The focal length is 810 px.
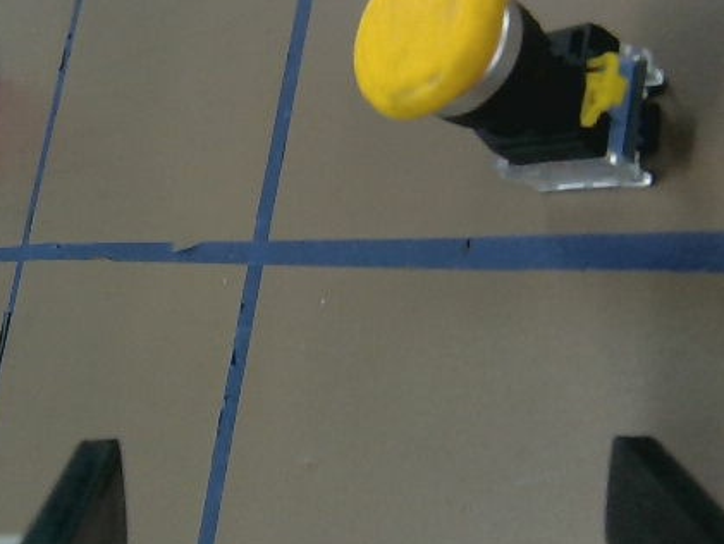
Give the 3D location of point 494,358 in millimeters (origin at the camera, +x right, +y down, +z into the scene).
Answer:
(36, 24, 226)

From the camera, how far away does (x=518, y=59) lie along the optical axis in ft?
0.570

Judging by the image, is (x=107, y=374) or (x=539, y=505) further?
(x=107, y=374)

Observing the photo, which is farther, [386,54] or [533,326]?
[533,326]

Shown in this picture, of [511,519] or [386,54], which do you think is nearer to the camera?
[386,54]

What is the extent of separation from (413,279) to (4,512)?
301mm

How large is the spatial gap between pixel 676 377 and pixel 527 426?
41 millimetres

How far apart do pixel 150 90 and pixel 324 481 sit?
0.778ft

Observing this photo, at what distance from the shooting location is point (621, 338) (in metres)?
0.202

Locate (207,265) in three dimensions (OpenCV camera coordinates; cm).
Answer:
(-6.5, -0.3, 33.6)

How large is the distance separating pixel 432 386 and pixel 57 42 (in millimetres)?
400

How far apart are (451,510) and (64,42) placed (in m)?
0.414

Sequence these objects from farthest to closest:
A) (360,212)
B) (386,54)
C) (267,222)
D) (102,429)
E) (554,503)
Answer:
(102,429), (267,222), (360,212), (554,503), (386,54)

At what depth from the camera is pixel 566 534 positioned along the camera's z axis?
0.202 meters

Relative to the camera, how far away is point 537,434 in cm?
21.2

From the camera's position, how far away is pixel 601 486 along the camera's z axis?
0.198 meters

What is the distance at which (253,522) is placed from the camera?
28.2 cm

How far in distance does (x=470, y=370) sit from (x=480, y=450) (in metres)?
0.022

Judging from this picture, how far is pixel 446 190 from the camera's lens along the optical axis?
251 millimetres

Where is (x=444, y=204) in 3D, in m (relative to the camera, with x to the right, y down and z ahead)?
(0.025, -0.021, 0.250)

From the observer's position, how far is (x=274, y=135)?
1.054 feet

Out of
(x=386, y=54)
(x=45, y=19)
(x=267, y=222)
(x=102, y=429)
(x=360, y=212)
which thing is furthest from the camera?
(x=45, y=19)

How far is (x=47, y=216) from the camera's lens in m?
0.468
